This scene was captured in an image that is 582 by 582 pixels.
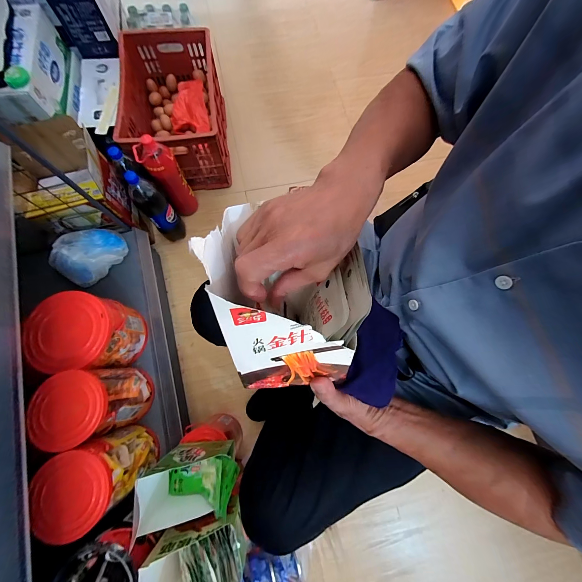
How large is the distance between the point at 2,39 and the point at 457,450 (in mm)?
1236

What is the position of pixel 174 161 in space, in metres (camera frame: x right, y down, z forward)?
(-0.350, -0.390, 0.772)

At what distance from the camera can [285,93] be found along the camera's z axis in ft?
3.784

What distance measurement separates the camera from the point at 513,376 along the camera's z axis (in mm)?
201

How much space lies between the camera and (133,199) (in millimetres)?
707

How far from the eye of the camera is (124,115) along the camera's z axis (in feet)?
2.657

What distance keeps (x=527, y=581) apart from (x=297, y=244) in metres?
1.150

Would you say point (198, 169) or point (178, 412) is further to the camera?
point (198, 169)

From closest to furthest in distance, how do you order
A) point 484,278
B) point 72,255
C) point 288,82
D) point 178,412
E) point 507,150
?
point 507,150
point 484,278
point 72,255
point 178,412
point 288,82

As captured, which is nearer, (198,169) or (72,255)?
(72,255)

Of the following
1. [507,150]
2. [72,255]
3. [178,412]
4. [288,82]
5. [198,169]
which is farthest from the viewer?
[288,82]

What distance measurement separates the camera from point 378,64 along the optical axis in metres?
1.208

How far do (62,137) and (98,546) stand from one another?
0.906 m

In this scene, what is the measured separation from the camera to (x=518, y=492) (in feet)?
0.784

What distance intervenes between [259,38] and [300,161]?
2.184 feet

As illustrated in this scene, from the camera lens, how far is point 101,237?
70.3 centimetres

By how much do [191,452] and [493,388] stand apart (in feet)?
1.820

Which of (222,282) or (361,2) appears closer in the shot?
(222,282)

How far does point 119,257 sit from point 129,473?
1.653ft

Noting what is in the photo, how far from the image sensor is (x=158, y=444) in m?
0.601

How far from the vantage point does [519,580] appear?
0.689 m

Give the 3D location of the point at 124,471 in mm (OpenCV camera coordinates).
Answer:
(-312, 337, 479)

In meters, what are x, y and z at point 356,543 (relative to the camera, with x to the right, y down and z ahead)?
(0.175, 0.681, 0.691)
